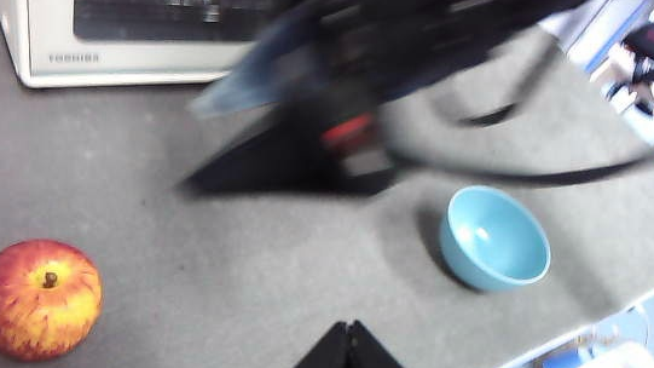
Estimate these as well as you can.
teleop here, will the blue bowl fit between the pads at 20 cm open?
Answer: Yes
Quick one: depth of the apple?
Answer: 34.1 cm
For this image, determine the depth of the blue bowl.
Answer: 61.2 cm
